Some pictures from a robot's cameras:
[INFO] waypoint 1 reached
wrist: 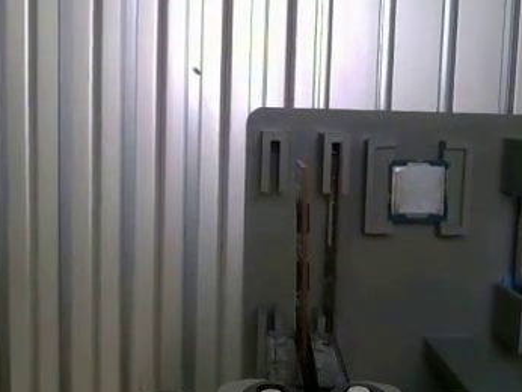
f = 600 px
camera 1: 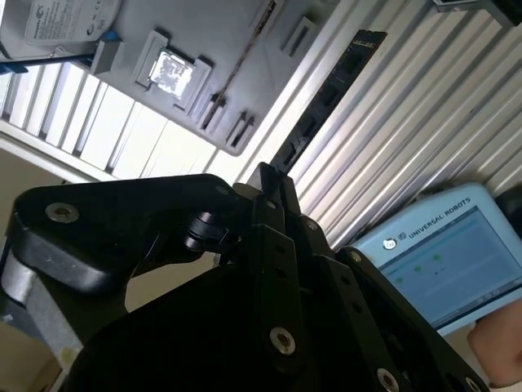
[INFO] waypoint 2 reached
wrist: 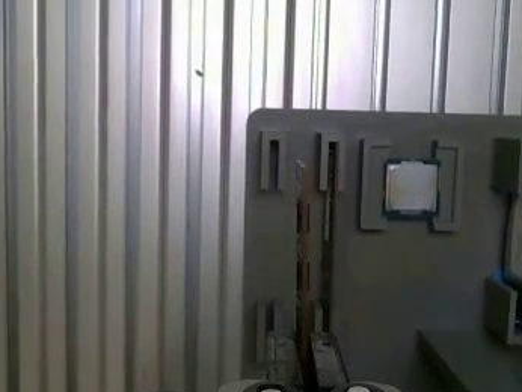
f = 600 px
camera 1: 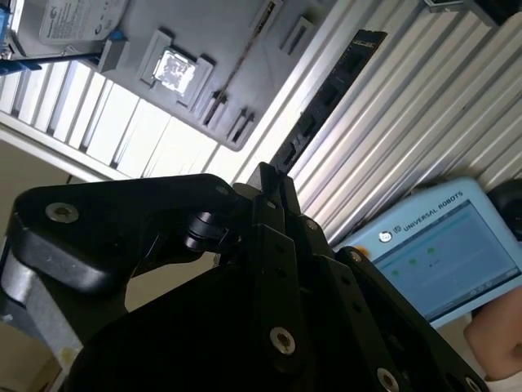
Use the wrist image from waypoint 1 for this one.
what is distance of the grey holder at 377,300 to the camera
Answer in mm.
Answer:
376 mm
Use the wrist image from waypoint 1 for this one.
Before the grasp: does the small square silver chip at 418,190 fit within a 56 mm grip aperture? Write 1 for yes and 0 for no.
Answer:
1
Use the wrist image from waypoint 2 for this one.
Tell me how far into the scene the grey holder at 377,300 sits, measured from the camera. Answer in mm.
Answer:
392 mm
